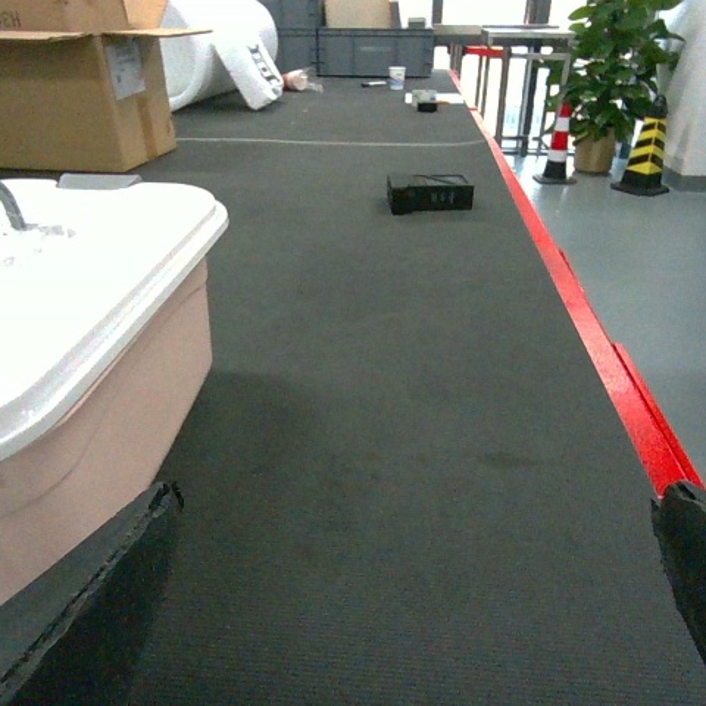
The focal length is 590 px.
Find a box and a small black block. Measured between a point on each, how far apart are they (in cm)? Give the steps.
Box: pixel (44, 456), depth ≈ 25.7 cm
Small black block: pixel (428, 193), depth ≈ 95.6 cm
Difference in the image plane ≈ 40.6 cm
Depth difference = 95.6 − 25.7 = 69.9 cm
Straight-line distance = √(difference in the image plane² + depth difference²) = √(40.6² + 69.9²) = 80.8 cm
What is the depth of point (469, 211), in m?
0.973
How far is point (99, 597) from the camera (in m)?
0.078
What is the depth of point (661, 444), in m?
0.452
